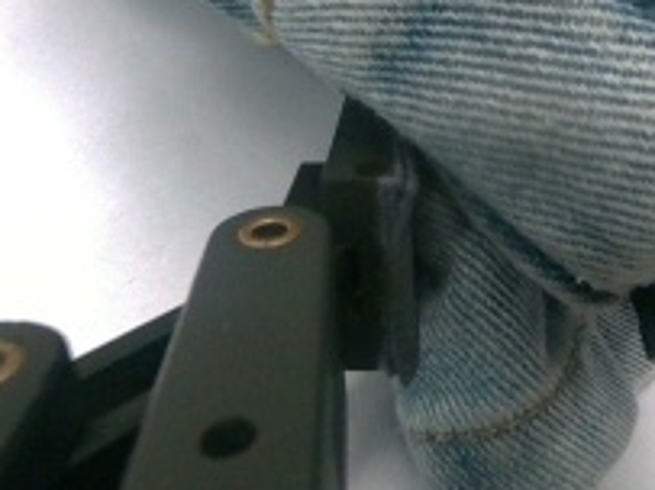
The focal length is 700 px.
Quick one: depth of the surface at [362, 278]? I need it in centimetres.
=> 8.2
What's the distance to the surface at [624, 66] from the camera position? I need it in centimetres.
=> 6.2
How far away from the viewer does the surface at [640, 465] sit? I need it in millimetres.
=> 100
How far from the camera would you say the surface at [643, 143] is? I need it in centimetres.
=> 6.3
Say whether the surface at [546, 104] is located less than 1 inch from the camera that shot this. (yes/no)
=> no
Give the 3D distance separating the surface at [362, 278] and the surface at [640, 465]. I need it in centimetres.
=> 5.5
